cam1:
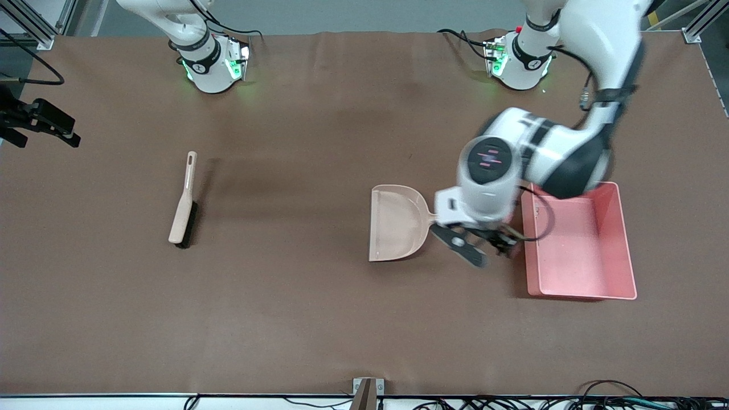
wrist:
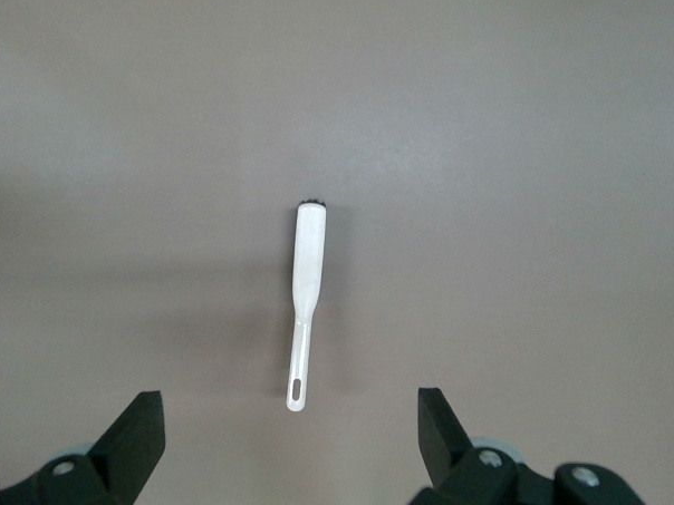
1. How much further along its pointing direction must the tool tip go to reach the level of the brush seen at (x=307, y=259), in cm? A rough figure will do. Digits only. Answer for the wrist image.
42
